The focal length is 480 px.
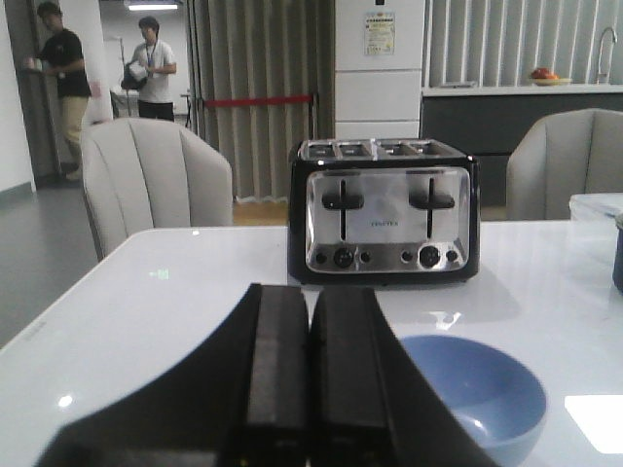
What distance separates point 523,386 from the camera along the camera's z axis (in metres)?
0.37

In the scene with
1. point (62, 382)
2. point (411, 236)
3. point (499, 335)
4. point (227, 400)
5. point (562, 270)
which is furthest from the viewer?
point (562, 270)

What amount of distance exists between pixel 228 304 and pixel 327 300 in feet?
1.76

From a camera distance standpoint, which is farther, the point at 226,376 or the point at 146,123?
the point at 146,123

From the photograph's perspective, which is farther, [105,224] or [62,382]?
[105,224]

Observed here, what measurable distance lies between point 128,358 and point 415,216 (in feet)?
1.25

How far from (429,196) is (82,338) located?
1.485 feet

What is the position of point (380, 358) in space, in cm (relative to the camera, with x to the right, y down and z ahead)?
(1.2, 2.6, 8.6)

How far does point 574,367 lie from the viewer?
18.47 inches

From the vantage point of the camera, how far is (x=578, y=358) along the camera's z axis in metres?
0.48

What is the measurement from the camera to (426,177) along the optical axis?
0.62m

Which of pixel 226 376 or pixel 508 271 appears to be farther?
pixel 508 271

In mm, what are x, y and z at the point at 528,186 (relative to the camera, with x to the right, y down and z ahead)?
(746, -88, 1661)

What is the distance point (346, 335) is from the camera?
93 mm

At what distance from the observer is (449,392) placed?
41.3 cm

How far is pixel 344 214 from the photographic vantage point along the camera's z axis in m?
0.63

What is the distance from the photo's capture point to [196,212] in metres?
1.71

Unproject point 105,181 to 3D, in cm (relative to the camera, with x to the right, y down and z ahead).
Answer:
(-65.2, -9.6, 151.5)

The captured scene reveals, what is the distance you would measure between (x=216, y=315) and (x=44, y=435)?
8.91 inches

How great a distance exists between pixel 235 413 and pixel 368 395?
21 millimetres

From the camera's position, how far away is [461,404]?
40.5 centimetres

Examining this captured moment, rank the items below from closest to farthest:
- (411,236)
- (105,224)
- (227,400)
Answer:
(227,400) → (411,236) → (105,224)
